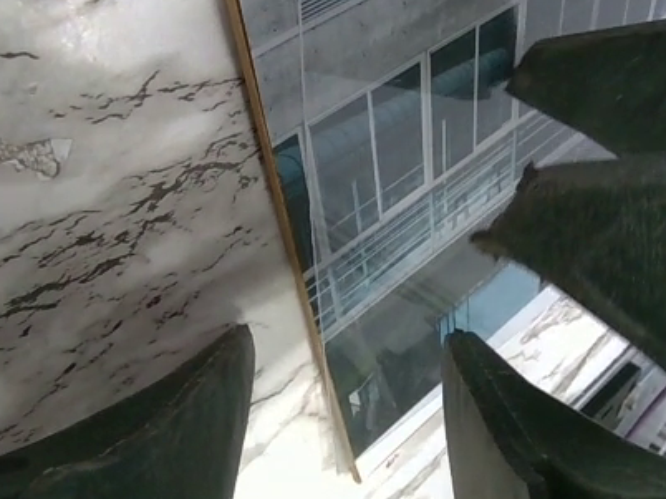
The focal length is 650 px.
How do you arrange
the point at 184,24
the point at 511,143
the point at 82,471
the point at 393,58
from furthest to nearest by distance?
the point at 511,143, the point at 393,58, the point at 184,24, the point at 82,471

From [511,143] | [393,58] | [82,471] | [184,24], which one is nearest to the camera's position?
[82,471]

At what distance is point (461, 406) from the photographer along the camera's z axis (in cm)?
11.4

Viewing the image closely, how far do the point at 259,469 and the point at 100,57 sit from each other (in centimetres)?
12.5

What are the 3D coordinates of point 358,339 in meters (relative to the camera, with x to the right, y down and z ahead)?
(0.007, 0.025, 0.183)

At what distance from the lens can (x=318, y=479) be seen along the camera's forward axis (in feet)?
0.694

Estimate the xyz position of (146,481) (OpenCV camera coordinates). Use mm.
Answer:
(-22, 28, 78)

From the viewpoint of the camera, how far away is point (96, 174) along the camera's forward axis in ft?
0.357

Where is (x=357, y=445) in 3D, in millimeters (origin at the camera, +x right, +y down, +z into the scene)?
(8, 66, 217)

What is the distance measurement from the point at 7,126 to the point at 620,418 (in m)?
0.488

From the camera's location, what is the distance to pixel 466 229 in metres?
0.192

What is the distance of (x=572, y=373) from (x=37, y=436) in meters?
0.305

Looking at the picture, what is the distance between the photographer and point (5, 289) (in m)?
0.108

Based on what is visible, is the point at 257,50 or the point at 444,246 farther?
the point at 444,246

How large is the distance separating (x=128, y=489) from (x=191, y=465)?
0.025 m

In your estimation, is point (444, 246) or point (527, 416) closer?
point (527, 416)

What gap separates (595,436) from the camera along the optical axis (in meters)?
0.082

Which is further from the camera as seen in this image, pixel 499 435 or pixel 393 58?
pixel 393 58

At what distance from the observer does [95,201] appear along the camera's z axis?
111mm

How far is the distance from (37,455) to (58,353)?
43 mm

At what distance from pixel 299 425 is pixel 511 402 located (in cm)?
10.2

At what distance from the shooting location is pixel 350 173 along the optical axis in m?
0.145

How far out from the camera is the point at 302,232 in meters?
0.146
